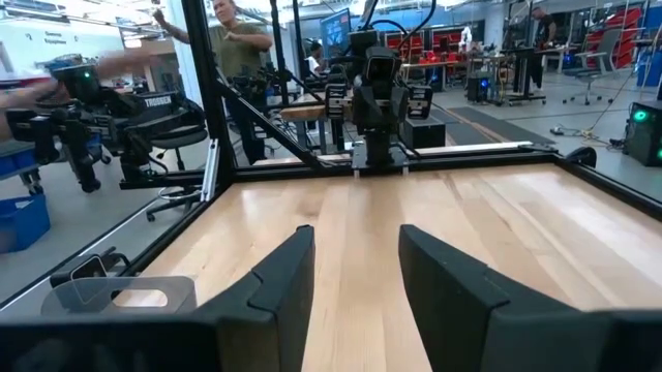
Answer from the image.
> What distance is the surface at (610, 42) from the camera at (inches)? Format: JSON
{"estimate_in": 164.5}
> how far away is the surface at (506, 181) from the camera in this shot
Answer in inches. Format: JSON
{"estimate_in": 25.7}
> I'd like the distance from the camera to the surface at (215, 266). Answer in inches. Format: JSON
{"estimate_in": 17.8}
> Kindly provide the distance between the surface at (610, 42) and the surface at (366, 326). Answer in inches. Format: JSON
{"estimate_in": 219.3}
> I wonder if the surface at (494, 220) is further away from the camera than the surface at (650, 70). Format: JSON
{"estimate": false}
> What is the Euclidean distance between the surface at (494, 220) and the surface at (650, 70) (inches)? Format: JSON
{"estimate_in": 189.3}
> Which would the camera see as farther away: the surface at (366, 326) or the surface at (473, 261)? Format: JSON
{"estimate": "surface at (366, 326)"}
> Kindly provide the distance between the surface at (473, 261) and the surface at (215, 266). Answer in inches. Format: JSON
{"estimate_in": 16.9}
